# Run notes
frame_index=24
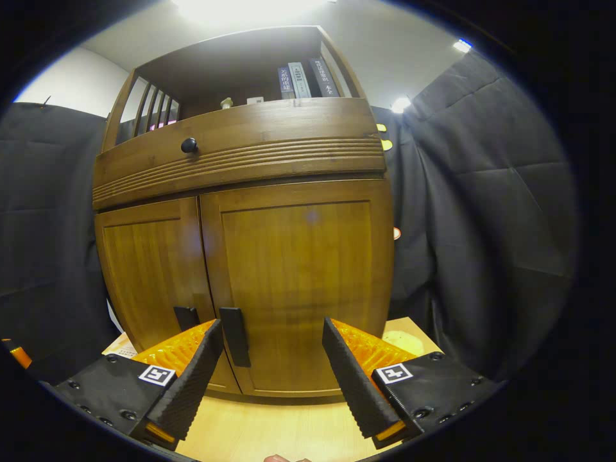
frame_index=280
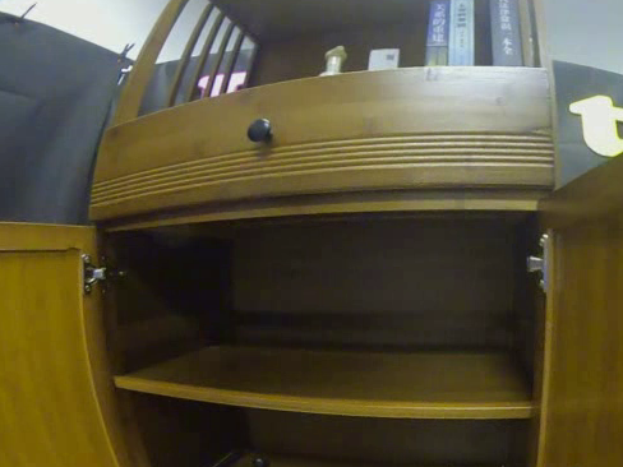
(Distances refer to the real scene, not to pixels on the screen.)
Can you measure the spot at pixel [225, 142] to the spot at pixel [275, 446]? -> 74.7 cm
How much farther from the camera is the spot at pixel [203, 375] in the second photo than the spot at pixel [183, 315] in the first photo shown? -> 25.8 cm
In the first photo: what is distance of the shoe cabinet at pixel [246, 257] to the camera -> 28.1 cm
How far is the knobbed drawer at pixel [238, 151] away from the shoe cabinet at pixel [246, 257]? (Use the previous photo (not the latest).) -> 17.4 cm
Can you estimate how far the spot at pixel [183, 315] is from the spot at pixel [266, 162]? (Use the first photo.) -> 30.5 cm
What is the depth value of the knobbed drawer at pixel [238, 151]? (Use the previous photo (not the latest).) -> 26.0 cm
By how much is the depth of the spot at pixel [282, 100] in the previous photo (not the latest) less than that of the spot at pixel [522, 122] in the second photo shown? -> 8.4 cm
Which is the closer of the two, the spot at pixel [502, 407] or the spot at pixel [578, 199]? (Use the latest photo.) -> The spot at pixel [578, 199]
